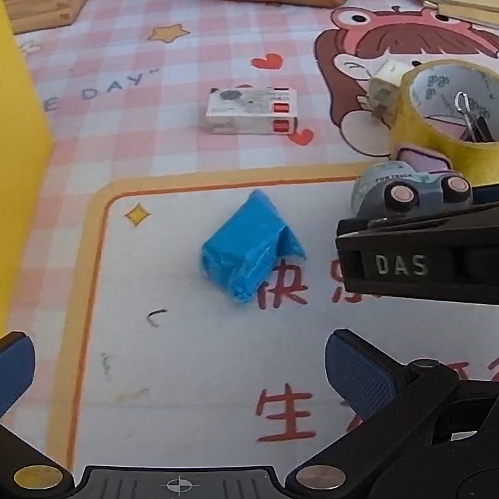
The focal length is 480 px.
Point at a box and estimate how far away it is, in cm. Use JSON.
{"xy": [235, 110], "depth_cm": 28.8}
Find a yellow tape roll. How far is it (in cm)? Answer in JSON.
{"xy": [418, 119], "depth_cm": 22.6}
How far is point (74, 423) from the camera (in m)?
0.19
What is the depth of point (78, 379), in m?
0.20
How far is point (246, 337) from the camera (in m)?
0.21
